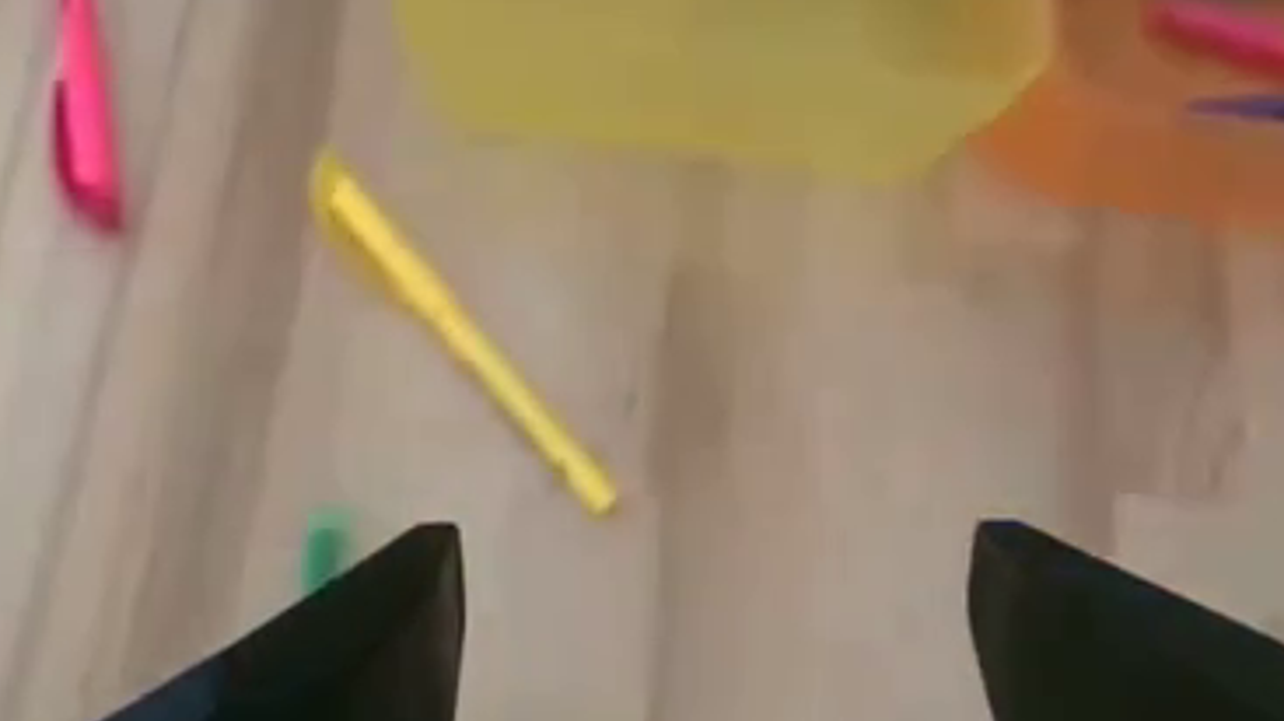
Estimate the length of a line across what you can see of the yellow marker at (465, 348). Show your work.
Actual size ≈ 13.3 cm
Edge pixels: (314, 173), (604, 510)
Size in pixels = sqrt((604 - 314)^2 + (510 - 173)^2) = 445 px
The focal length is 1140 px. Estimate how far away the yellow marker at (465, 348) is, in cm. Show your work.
Depth = focal length * actual size / size in pixels = 1140 * 13.3 / 445 = 34.1 cm
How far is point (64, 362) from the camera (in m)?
0.321
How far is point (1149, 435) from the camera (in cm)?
35.3
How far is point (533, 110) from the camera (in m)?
0.346
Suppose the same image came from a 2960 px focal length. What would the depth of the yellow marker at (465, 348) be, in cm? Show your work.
Depth = focal length * actual size / size in pixels = 2960 * 13.3 / 445 = 88.5 cm
